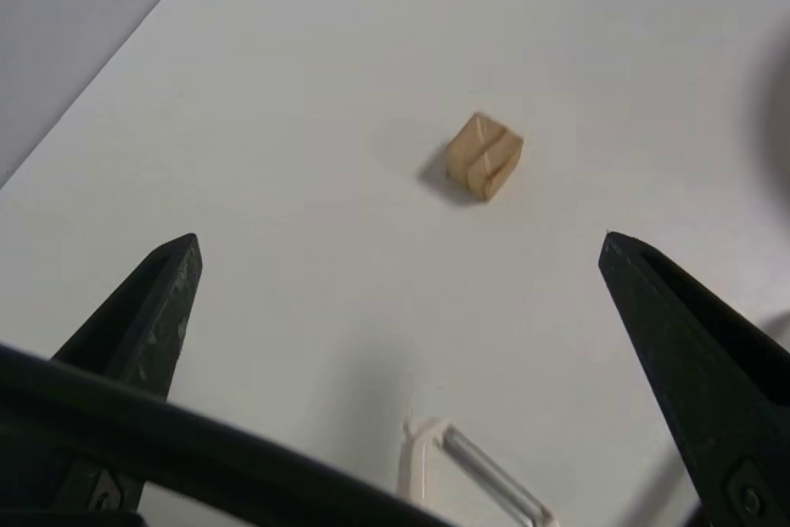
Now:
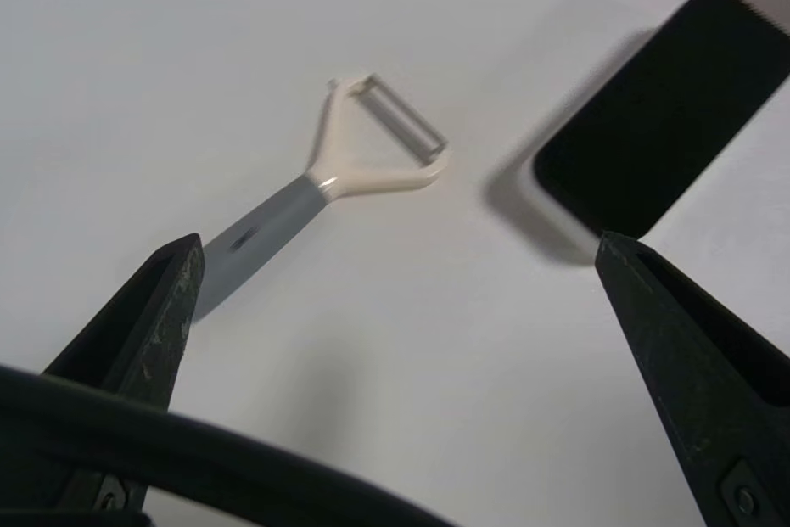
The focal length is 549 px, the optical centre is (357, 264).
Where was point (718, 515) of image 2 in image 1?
on the gripper
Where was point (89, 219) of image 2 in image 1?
out of view
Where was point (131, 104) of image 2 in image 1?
hidden
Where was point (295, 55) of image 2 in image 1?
[361, 384]
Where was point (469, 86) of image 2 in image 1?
[566, 408]
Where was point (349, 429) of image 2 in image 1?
out of view
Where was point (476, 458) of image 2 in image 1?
out of view
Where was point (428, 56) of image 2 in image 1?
[512, 372]
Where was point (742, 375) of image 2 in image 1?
on the gripper
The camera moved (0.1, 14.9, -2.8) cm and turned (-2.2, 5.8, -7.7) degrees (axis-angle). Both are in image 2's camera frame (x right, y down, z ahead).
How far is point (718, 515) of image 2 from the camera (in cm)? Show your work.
Match in image 1: it moves with the camera, so can't triangulate
Depth by eye ≈ 8.4 cm
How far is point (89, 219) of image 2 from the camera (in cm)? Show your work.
Match in image 1: out of view, so can't triangulate
Depth by eye ≈ 26.4 cm
